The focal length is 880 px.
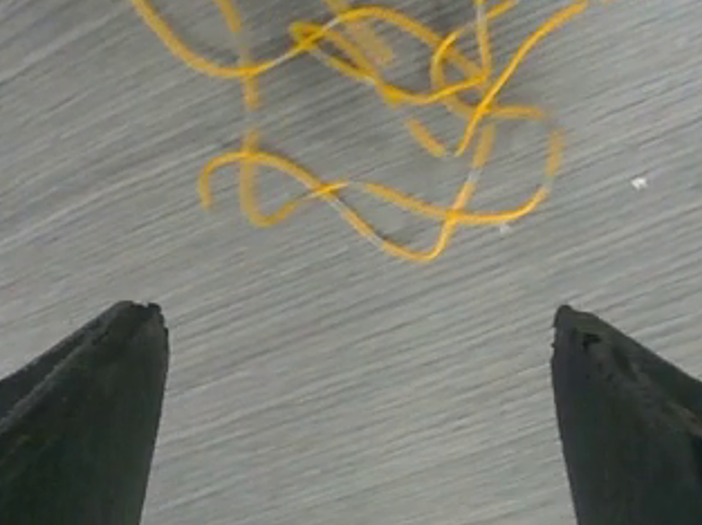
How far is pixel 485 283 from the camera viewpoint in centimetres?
23.0

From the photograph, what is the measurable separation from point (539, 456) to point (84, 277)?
14.0 cm

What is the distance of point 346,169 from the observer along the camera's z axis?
21.2cm

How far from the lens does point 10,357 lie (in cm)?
24.8

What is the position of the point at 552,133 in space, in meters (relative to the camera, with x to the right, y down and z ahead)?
(0.048, -0.030, 0.205)

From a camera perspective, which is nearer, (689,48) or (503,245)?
(689,48)

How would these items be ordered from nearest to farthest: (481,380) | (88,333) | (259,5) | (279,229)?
(88,333), (259,5), (279,229), (481,380)

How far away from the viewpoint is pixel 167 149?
0.21 metres

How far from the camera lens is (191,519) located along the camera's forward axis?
284 mm

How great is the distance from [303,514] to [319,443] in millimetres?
32

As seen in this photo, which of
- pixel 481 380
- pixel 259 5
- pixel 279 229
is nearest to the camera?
pixel 259 5

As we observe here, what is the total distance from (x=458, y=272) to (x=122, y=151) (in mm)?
89

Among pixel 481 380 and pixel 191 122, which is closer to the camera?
pixel 191 122

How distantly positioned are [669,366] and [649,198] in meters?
0.11

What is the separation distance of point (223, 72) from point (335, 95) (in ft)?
0.09

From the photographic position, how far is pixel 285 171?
213mm

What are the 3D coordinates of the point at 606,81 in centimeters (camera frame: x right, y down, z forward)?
(5.8, -4.1, 19.7)

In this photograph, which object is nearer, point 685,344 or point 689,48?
point 689,48

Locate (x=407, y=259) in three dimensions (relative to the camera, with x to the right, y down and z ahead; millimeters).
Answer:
(14, -1, 226)

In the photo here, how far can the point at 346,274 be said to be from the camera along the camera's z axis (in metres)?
0.23

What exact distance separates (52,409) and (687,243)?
171mm

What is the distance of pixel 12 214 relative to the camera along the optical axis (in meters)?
0.22

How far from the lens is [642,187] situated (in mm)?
212
